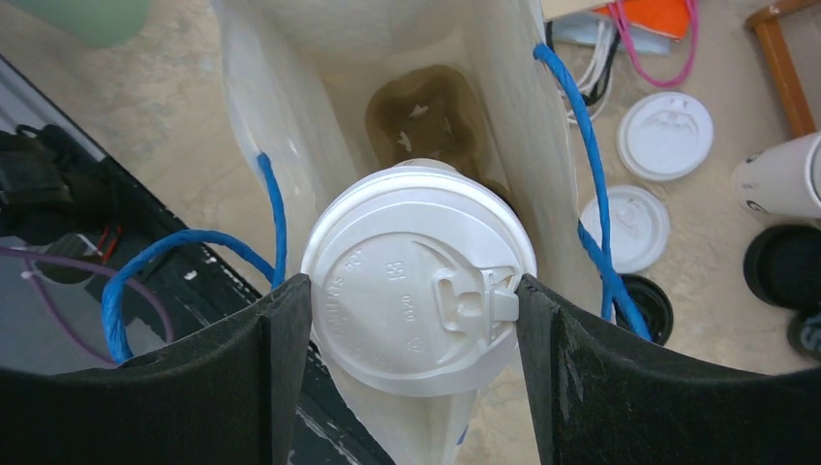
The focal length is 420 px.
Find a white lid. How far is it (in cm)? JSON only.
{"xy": [665, 130], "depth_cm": 42.3}
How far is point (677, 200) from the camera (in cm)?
45.3
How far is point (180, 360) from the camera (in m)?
0.07
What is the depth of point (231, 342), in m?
0.09
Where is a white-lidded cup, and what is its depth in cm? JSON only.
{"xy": [776, 179], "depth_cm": 37.7}
